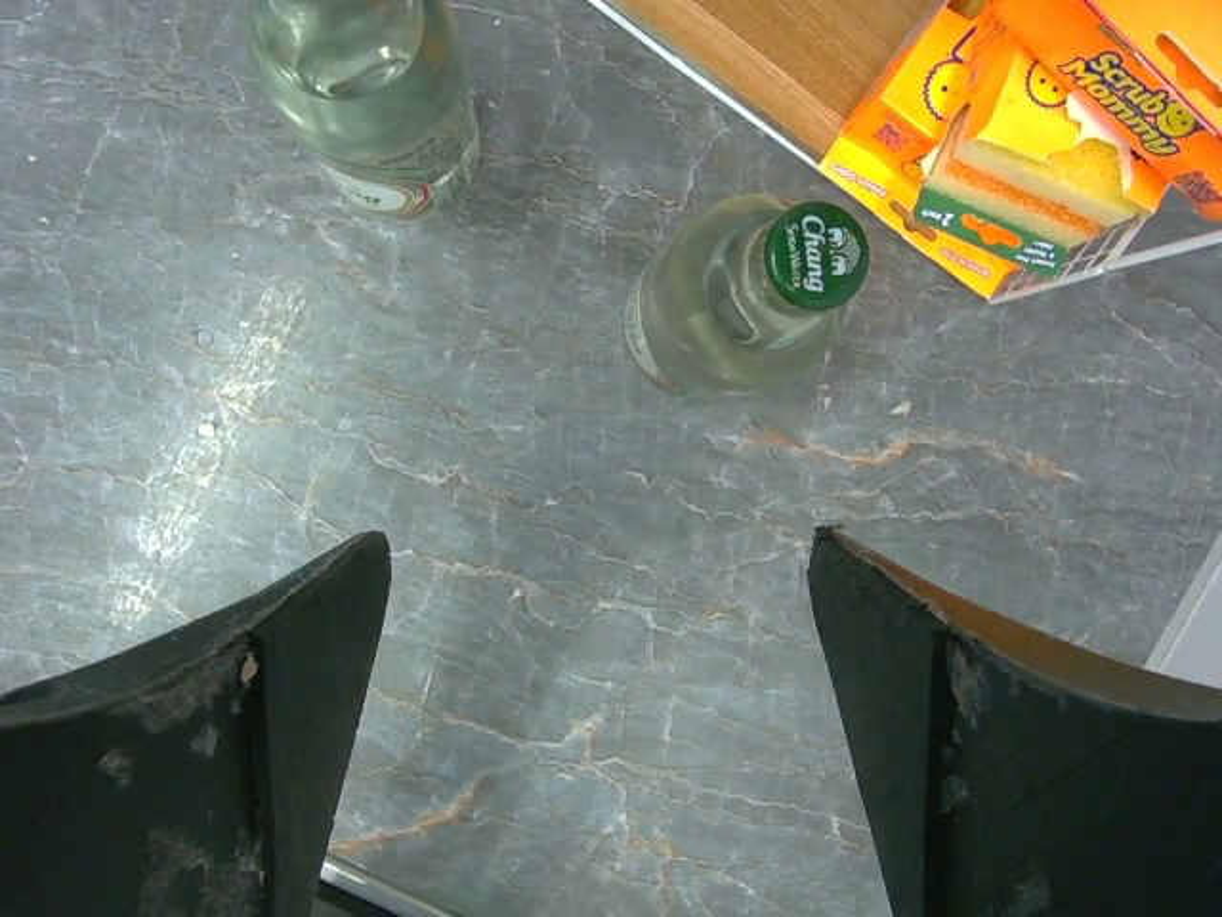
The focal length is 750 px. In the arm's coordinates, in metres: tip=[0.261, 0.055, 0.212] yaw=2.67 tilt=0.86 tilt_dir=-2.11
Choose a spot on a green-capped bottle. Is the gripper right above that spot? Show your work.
Green-capped bottle: pixel (736, 310)
Spot straight below the gripper: (562, 488)
Gap right in the image: about 0.043 m
Gap up in the image: about 0.058 m
Image right, in the arm's axes = (cos(yaw), sin(yaw)) = (cos(2.67), sin(2.67)) = (-0.891, 0.454)
Image up, in the arm's axes = (-sin(yaw), cos(yaw)) = (-0.454, -0.891)
Move = gap right * image right + gap up * image up = 0.043 * (-0.891, 0.454) + 0.058 * (-0.454, -0.891) = (-0.065, -0.032) m
Goal = tip + move = (0.261, 0.055) + (-0.065, -0.032) = (0.196, 0.023) m
Distance to move = sqrt((-0.065)^2 + (-0.032)^2) = 0.072 m
Lined up (within 0.02 m)? 0.072 >= 0.02, so no
